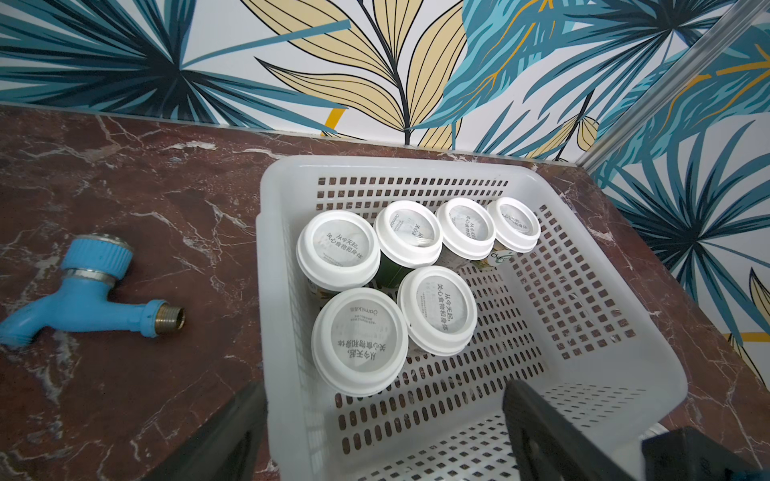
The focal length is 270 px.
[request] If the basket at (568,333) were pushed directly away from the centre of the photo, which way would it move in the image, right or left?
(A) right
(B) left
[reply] (A) right
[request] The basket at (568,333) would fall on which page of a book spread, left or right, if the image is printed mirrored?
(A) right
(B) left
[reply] (B) left
